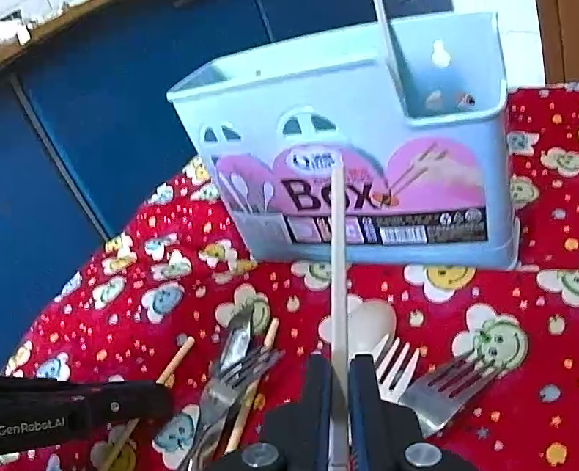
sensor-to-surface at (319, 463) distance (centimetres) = 7.7
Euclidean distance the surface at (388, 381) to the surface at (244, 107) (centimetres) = 15.9
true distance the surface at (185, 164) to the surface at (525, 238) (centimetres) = 63.3
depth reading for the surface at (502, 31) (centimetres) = 121.6
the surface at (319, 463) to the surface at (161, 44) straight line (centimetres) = 74.7
